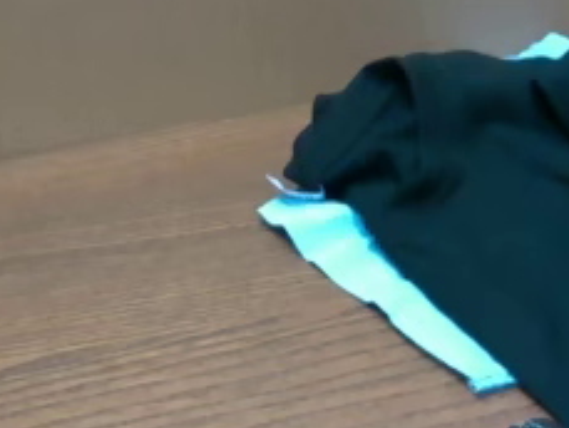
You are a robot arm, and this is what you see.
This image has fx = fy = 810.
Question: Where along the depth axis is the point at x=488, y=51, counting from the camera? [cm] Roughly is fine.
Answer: 64 cm

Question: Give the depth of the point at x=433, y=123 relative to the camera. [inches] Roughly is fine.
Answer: 18 in

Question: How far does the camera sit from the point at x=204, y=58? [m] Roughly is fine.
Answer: 0.60 m

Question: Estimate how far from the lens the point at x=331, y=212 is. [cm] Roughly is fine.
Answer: 47 cm

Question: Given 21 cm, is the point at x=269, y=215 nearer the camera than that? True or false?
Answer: false

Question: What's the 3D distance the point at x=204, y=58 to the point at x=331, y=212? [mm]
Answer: 194 mm

